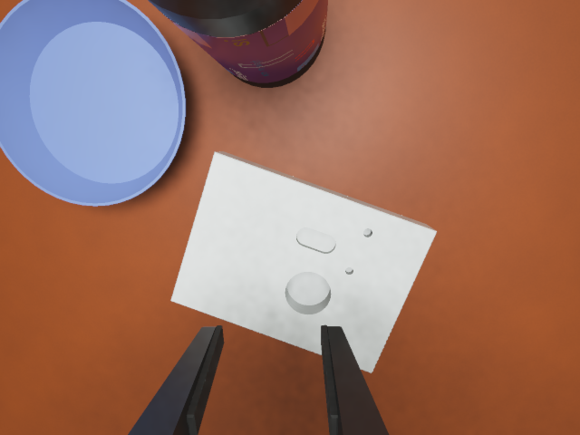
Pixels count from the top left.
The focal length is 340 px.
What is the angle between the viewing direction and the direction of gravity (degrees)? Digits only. 12
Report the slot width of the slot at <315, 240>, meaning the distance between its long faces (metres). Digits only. 0.01
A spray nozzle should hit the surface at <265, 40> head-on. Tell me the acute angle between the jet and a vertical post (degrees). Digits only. 90
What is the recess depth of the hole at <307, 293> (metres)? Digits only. 0.01
